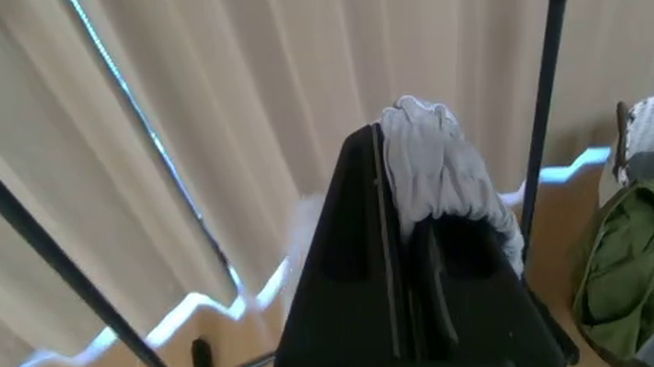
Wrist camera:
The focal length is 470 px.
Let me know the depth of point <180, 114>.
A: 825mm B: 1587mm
A
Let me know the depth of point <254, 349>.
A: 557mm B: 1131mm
B
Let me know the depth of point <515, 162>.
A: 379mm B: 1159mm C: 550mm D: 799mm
B
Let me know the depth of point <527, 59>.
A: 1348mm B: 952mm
B
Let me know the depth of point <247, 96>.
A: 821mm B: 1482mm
A
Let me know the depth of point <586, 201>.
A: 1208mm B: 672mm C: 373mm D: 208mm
A
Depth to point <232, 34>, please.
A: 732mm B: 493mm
A
